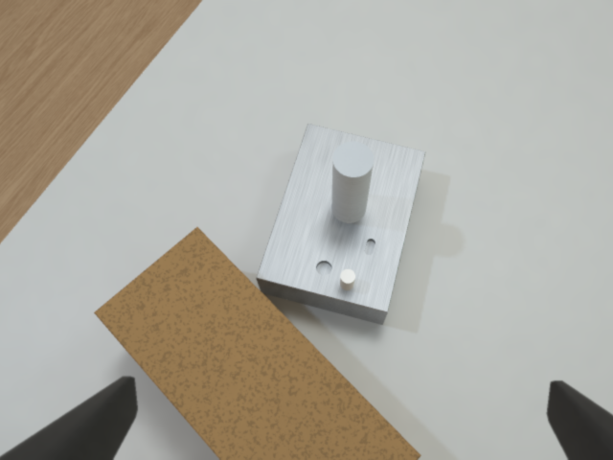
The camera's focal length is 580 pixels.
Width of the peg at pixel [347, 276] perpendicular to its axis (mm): 10
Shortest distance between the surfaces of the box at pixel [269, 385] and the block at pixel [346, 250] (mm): 9
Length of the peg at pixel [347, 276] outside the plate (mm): 16
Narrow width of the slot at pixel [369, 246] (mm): 6
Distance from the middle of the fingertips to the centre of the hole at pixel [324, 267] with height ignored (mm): 112
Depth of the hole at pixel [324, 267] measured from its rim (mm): 5
